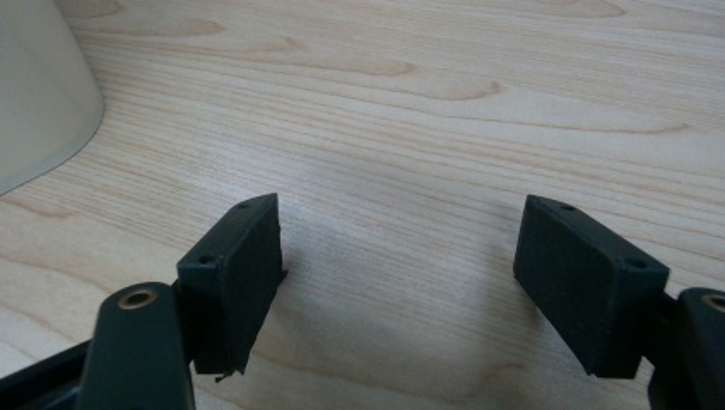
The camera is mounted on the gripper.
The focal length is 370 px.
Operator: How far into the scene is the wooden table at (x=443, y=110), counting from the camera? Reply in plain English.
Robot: 13.4 cm from the camera.
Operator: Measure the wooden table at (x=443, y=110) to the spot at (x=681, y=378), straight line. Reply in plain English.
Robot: Close to 10.0 cm.
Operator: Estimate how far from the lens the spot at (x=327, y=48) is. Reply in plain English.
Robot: Estimated at 15.1 cm.
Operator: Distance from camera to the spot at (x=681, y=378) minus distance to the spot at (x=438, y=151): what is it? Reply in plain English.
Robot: Looks like -6.7 cm.
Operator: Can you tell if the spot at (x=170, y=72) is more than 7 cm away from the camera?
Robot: yes
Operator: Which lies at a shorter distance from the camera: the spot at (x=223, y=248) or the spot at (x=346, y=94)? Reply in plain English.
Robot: The spot at (x=223, y=248), I think.
